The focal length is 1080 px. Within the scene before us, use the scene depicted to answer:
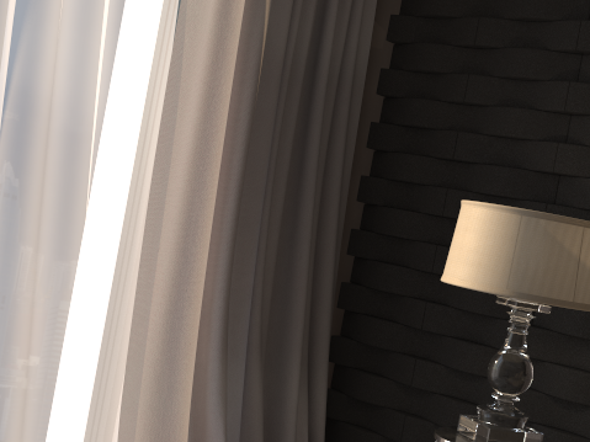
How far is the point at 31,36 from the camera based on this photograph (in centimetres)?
287

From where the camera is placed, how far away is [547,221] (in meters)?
2.69

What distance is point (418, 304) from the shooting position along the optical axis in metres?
3.73

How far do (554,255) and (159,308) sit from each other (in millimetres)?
1289

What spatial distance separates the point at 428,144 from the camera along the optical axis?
12.5 feet

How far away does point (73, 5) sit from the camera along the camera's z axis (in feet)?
9.79

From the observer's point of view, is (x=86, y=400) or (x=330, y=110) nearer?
(x=86, y=400)

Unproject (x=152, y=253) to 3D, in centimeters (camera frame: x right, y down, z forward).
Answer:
(-43, 10, 332)

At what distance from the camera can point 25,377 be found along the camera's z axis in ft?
9.85

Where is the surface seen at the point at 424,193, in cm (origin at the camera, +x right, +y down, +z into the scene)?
(46, -10, 379)

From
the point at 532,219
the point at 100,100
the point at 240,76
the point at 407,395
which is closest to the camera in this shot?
the point at 532,219

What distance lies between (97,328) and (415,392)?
3.76 ft

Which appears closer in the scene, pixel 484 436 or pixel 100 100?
pixel 484 436

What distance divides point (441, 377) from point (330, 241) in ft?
2.12

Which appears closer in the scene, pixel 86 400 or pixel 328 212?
pixel 86 400

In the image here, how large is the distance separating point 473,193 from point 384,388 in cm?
76

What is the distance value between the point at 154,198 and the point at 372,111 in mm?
1117

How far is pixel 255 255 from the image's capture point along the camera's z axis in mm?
3600

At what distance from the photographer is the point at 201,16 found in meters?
3.31

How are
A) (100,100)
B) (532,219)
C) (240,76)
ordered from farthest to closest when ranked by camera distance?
(240,76) → (100,100) → (532,219)

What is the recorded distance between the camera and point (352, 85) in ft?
13.1

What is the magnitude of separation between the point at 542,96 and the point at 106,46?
4.56ft

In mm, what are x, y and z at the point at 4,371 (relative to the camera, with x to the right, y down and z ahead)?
(-765, 399, 2954)
